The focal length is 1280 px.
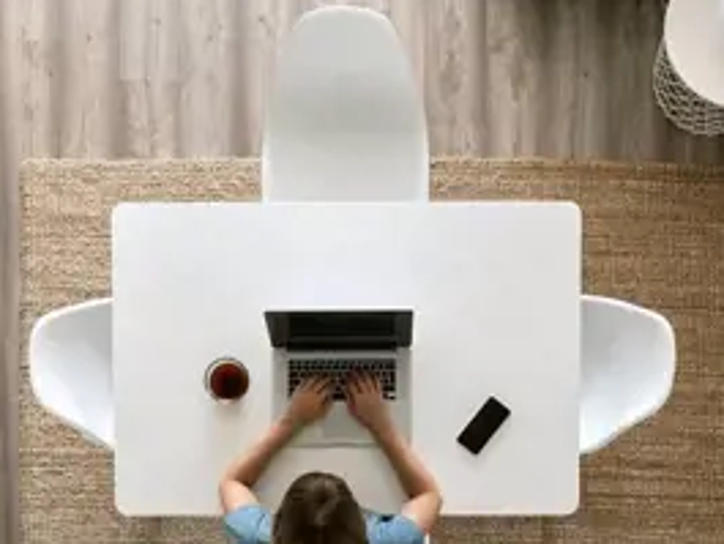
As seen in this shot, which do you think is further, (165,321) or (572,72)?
(572,72)

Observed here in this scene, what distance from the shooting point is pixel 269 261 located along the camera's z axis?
6.74 feet

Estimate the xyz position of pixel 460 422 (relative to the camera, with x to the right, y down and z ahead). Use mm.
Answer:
(157, 238, 2051)

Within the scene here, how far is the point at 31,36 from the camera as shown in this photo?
2695mm

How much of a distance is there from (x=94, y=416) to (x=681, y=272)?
48.5 inches

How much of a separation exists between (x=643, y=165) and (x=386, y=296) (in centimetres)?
86

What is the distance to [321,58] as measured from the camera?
219 centimetres

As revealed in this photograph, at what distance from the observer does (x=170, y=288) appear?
81.0 inches

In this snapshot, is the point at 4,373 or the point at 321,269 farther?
the point at 4,373

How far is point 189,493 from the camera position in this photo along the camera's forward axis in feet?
6.78

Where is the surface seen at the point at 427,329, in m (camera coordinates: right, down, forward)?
(0.10, 0.09, 2.05)

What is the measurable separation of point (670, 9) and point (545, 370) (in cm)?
85

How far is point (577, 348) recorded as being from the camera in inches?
80.6

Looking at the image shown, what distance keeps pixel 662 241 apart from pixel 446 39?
2.03ft

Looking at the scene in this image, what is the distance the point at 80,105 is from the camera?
2.69 m

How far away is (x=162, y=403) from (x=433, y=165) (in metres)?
0.87

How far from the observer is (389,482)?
6.74 feet

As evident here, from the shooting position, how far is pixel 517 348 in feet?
6.73

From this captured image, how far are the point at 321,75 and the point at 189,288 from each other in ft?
1.45

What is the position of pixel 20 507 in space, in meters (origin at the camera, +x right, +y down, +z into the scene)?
(-0.71, 0.49, 2.69)

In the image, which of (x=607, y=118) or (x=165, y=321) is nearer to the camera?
(x=165, y=321)
